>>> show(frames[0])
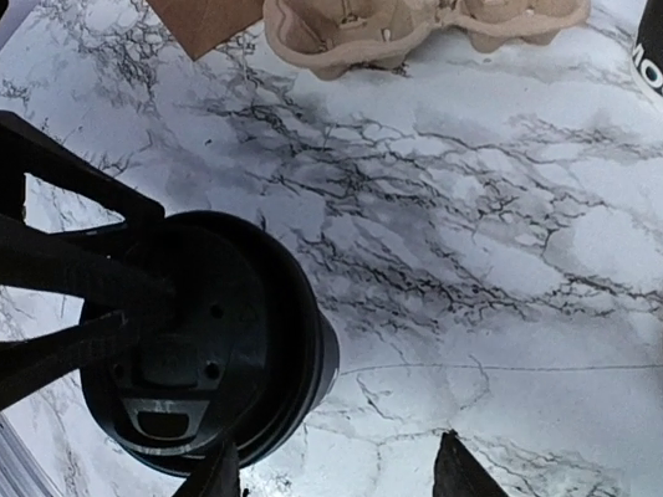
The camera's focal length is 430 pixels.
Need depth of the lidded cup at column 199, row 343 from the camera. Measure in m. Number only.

0.115

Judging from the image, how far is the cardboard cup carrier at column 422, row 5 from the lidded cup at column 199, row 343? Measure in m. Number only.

0.233

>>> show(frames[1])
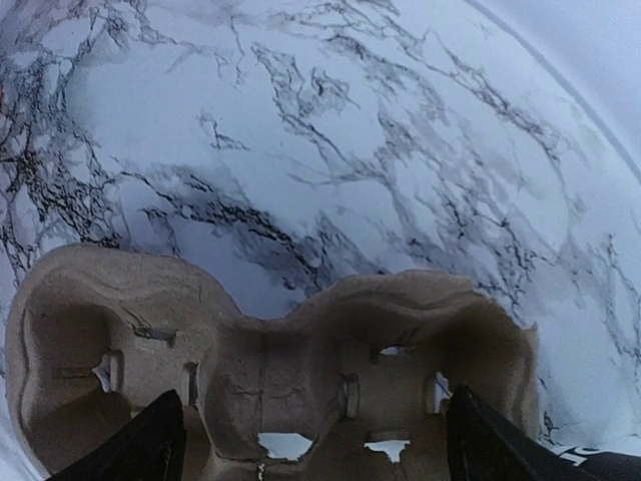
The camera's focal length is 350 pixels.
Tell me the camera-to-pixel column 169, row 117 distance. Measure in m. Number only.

0.170

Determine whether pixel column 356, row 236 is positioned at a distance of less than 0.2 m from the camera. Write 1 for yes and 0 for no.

1

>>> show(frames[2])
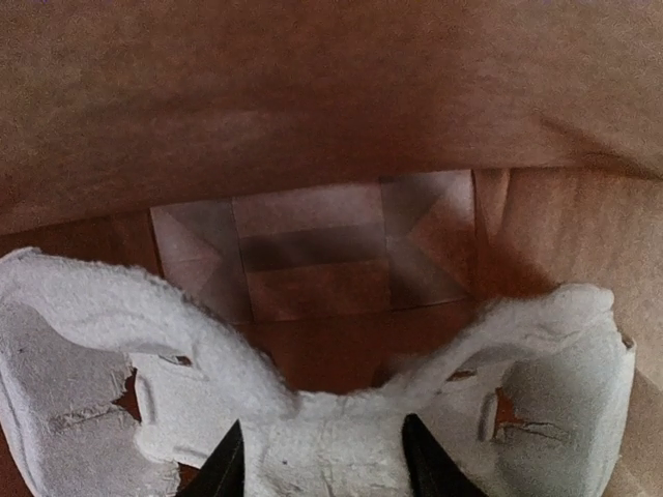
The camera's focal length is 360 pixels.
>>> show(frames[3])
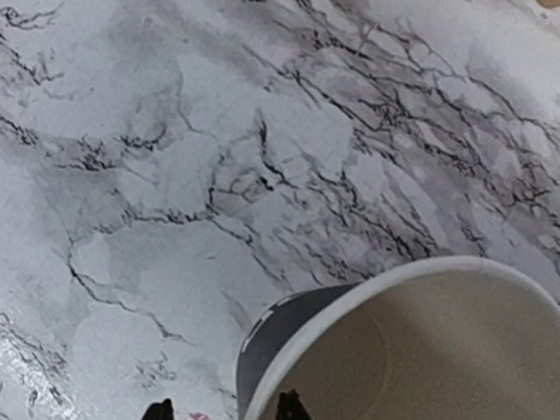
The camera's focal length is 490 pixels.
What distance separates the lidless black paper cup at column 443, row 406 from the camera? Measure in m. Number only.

0.139

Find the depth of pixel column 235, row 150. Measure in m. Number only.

0.199

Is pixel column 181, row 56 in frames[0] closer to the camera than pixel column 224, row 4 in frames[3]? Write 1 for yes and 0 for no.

0

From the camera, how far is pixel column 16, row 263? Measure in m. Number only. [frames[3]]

0.177

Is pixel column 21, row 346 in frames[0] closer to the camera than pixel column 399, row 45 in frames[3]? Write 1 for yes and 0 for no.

1

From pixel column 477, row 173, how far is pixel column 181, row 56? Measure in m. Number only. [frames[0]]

0.255

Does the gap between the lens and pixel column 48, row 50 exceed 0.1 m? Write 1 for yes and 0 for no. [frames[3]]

1

